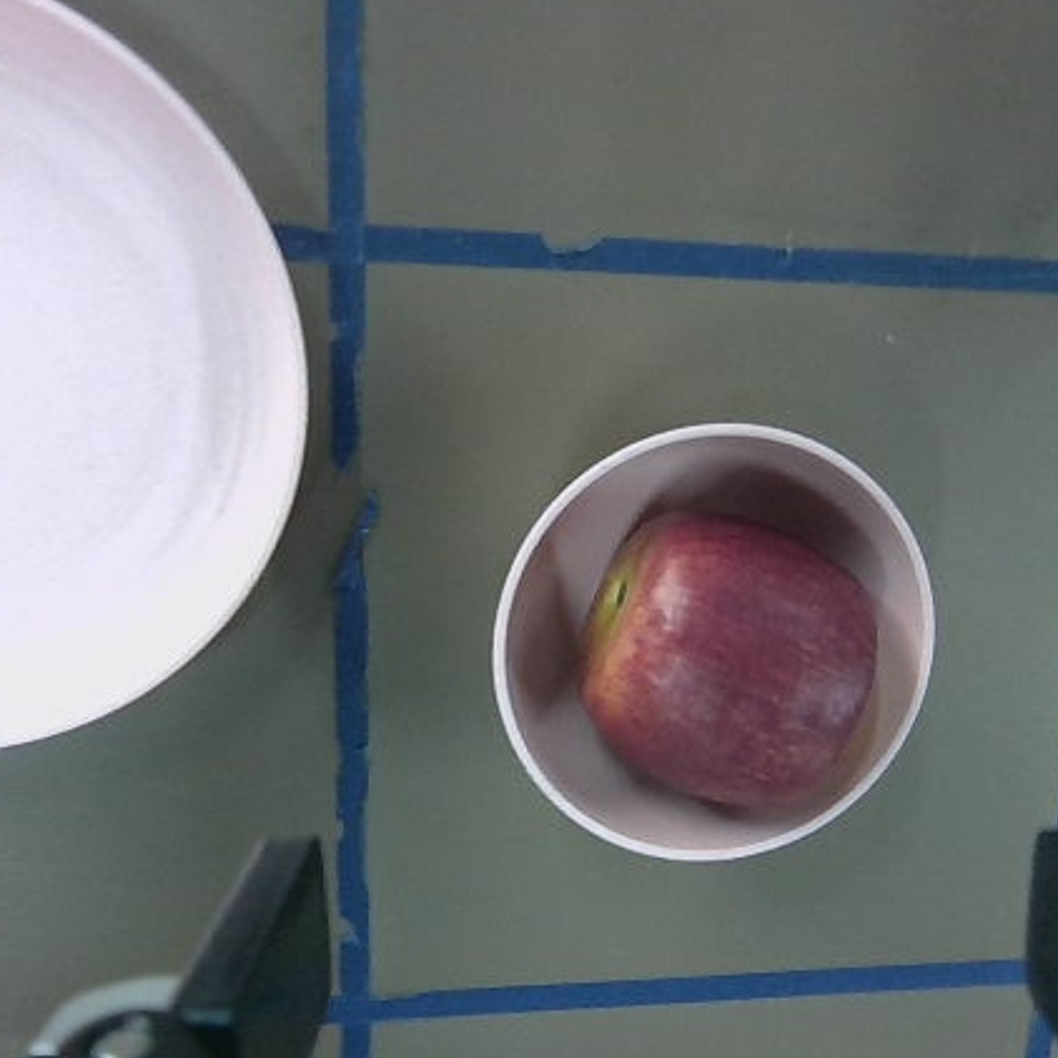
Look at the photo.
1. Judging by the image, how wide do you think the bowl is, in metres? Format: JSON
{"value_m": 0.120}
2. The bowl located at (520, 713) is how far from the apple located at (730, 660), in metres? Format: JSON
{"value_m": 0.058}
